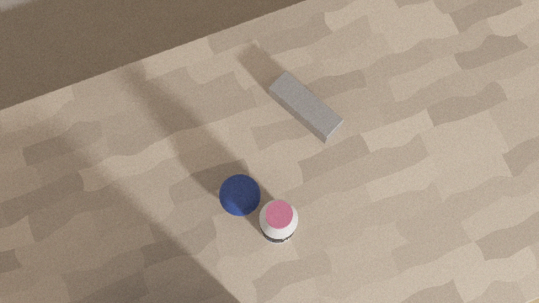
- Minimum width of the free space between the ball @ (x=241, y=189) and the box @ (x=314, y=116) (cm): 11 cm
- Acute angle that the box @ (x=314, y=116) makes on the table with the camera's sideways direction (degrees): 43°
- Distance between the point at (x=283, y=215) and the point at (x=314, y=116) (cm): 18 cm
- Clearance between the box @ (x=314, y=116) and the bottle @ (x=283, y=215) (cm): 11 cm
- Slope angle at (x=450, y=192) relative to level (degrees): 0°
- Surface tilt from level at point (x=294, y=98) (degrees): 0°
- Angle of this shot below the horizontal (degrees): 76°
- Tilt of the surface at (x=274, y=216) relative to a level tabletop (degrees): 0°
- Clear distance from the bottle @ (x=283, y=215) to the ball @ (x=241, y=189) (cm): 1 cm
